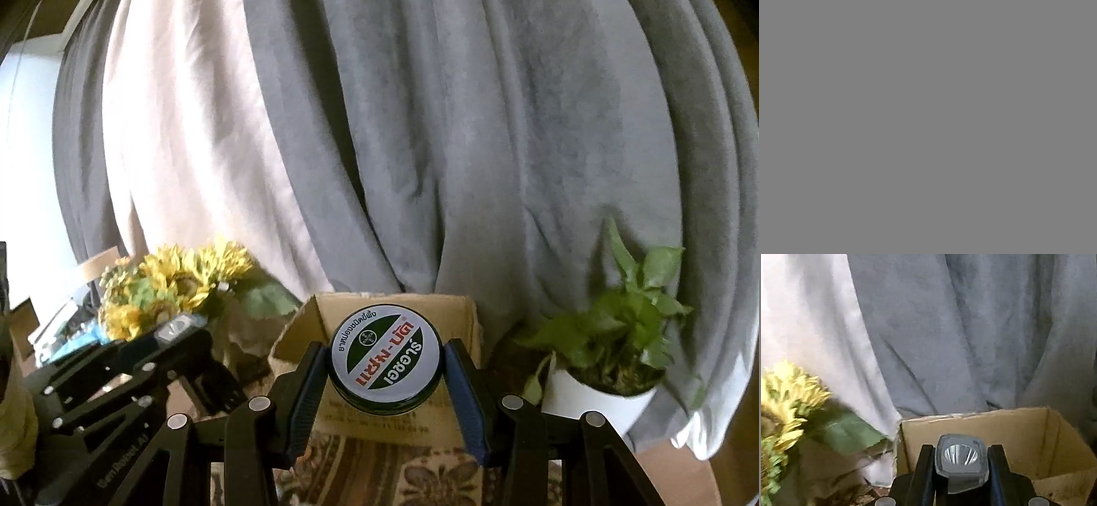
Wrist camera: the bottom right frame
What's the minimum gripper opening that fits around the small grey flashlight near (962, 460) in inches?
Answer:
0.8 in.
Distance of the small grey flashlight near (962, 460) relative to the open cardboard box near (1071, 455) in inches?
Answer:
11.5 in.
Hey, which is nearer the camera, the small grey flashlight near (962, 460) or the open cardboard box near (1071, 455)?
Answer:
The small grey flashlight.
